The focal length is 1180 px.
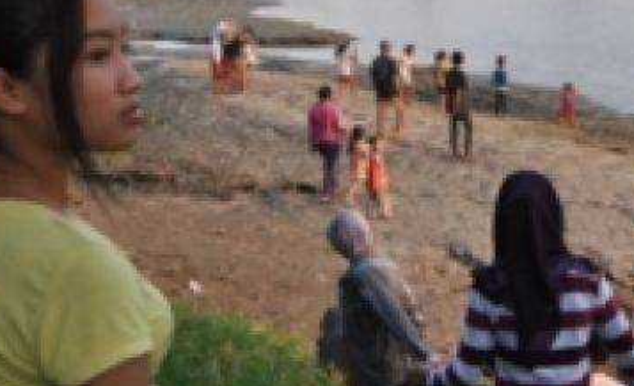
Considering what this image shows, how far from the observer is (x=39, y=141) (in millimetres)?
1744

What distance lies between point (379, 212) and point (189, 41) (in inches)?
899

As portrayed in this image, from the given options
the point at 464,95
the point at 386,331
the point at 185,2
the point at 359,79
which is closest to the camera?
the point at 386,331

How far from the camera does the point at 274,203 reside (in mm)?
14164

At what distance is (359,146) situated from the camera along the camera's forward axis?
537 inches

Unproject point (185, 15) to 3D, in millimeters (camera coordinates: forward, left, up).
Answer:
(43675, 4853, 6575)

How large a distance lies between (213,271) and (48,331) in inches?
391

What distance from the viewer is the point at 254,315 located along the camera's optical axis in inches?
409

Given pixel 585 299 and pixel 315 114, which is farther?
pixel 315 114

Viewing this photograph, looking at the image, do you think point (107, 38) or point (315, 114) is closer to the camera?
point (107, 38)

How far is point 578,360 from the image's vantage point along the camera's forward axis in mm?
3394

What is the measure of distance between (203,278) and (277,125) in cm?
703

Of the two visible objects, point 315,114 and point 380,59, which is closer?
point 315,114

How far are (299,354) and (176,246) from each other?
181 inches

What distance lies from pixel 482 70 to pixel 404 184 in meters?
17.5

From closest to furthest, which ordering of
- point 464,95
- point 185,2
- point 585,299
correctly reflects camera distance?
point 585,299, point 464,95, point 185,2

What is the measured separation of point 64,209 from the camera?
1.74 meters

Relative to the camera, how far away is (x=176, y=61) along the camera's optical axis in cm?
2541

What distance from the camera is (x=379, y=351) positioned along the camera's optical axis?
5.49m

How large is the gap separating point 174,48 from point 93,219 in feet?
70.2

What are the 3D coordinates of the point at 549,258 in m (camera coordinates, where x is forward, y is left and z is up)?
(3.34, -0.67, -0.19)

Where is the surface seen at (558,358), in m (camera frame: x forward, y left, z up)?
(3.38, -0.70, -0.48)

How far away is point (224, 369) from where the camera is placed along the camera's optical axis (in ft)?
22.0
